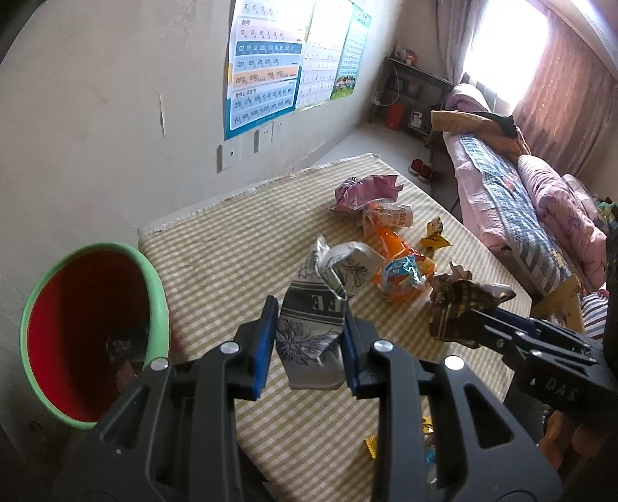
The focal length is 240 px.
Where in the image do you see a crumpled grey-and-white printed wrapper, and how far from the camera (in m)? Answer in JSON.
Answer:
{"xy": [313, 328], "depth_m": 0.097}

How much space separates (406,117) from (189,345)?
259.2cm

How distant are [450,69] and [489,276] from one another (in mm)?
2437

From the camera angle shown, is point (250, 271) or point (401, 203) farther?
point (401, 203)

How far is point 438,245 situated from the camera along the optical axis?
0.349 metres

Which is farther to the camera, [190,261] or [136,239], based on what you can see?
[136,239]

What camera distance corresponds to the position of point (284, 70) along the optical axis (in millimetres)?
632

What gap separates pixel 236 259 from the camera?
0.287 meters

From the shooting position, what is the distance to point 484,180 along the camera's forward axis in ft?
2.010

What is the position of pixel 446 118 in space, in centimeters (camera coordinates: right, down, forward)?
(85.3, -77.4, 114.1)

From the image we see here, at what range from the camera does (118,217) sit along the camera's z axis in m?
0.378

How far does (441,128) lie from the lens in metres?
1.195

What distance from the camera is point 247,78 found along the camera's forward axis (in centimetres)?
52.2

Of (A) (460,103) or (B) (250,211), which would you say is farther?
(A) (460,103)

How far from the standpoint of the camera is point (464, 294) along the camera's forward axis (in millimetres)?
142

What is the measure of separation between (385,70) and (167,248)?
7.956ft

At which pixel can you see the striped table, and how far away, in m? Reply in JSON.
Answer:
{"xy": [216, 251], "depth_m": 0.286}

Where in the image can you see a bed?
(522, 193)

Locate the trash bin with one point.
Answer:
(35, 332)

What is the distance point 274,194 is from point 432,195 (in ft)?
3.848

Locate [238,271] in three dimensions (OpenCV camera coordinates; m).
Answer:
(-0.085, 0.033, 0.277)
